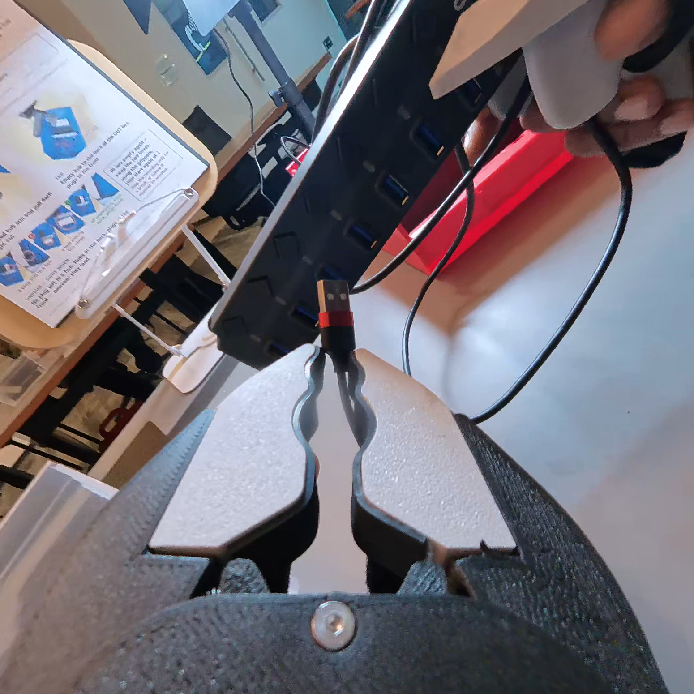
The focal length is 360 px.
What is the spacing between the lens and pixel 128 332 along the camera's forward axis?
1.56m

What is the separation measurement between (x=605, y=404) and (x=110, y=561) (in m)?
0.22

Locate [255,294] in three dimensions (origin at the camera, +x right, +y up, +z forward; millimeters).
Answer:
(-42, 23, 164)

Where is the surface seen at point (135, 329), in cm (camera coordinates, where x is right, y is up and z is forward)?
(-94.2, 6.9, 158.5)

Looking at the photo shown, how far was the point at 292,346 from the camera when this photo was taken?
179 mm

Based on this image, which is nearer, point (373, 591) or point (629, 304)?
point (373, 591)

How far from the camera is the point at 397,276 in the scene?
378mm

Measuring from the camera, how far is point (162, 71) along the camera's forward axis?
4.27 meters

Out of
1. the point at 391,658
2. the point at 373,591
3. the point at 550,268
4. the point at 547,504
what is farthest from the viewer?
the point at 550,268

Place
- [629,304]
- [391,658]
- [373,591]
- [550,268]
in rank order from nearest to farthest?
1. [391,658]
2. [373,591]
3. [629,304]
4. [550,268]

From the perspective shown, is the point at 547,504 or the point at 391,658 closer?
the point at 391,658

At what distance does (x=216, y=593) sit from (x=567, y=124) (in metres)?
0.20

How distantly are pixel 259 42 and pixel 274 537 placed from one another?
2.883 feet

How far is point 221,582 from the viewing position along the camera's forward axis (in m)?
0.05

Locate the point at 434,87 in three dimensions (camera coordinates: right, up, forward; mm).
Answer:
(31, 92, 140)

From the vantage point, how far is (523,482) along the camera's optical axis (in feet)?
0.24

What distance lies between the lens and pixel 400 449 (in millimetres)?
82

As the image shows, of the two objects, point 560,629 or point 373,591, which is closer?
point 560,629

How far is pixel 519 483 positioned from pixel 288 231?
0.13 meters

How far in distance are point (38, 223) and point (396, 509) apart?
1.761 ft

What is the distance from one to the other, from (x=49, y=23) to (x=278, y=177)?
378.3 cm

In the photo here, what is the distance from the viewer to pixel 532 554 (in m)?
0.06

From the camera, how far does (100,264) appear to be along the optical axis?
43.7 cm
